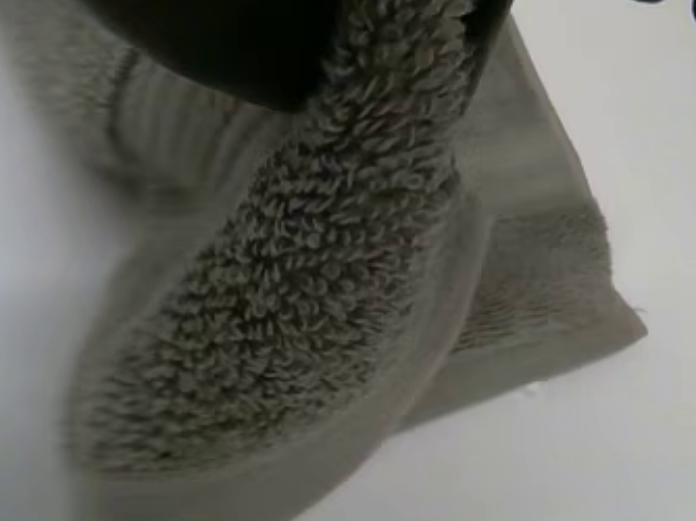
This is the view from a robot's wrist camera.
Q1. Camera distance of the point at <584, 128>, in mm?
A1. It's roughly 404mm from the lens.

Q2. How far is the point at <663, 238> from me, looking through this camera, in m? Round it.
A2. It's about 0.39m away.

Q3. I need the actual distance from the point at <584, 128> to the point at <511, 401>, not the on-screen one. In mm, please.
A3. 161mm or so.

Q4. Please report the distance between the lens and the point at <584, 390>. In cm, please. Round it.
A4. Estimated at 33cm.

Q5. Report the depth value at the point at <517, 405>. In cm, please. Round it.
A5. The camera is 31cm from the point at <517, 405>.

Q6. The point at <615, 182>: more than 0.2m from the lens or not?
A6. Yep

